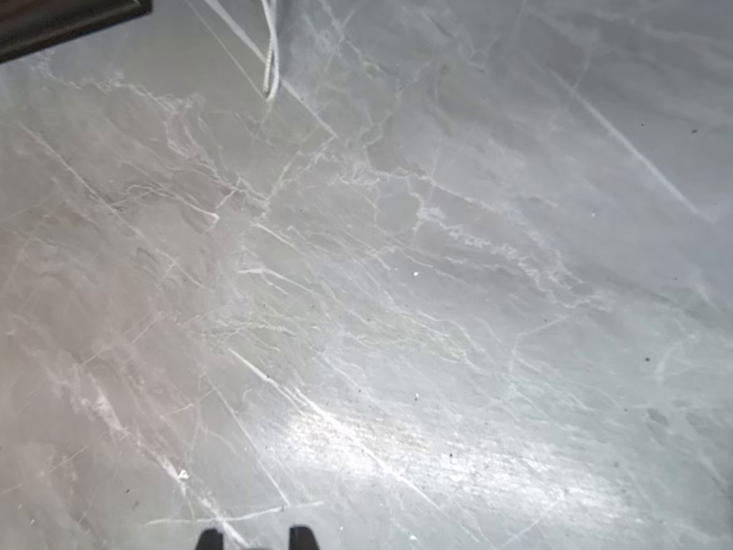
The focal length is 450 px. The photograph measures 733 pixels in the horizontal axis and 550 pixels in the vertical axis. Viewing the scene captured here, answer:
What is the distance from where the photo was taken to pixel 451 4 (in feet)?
0.590

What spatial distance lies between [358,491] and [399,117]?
6.54 inches

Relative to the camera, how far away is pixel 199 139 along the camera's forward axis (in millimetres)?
211

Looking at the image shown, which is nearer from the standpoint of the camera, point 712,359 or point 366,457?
point 712,359

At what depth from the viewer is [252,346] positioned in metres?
0.225

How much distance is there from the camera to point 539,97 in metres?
0.180

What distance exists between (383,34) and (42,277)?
24.2cm

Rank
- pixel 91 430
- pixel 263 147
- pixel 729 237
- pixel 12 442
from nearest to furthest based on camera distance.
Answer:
1. pixel 729 237
2. pixel 263 147
3. pixel 91 430
4. pixel 12 442

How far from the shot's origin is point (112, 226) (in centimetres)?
23.2

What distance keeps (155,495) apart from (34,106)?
239 millimetres

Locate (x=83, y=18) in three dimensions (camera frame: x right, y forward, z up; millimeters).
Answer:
(-142, 204, 122)

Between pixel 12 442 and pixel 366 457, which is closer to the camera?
pixel 366 457

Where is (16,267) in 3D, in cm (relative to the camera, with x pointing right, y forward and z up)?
(-23.6, 25.7, 0.6)

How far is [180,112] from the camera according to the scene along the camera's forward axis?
210mm

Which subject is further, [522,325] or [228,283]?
[228,283]

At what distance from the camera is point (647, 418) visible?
193 mm

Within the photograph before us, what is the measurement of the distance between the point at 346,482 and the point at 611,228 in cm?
15.3

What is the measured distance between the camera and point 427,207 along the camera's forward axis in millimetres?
195

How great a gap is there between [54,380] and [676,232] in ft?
1.107

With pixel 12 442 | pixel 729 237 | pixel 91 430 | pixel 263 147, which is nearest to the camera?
pixel 729 237

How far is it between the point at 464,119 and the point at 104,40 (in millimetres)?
182

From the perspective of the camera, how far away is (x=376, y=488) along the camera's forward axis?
0.224m

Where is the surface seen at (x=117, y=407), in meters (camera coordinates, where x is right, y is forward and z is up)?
(-0.160, 0.257, -0.080)
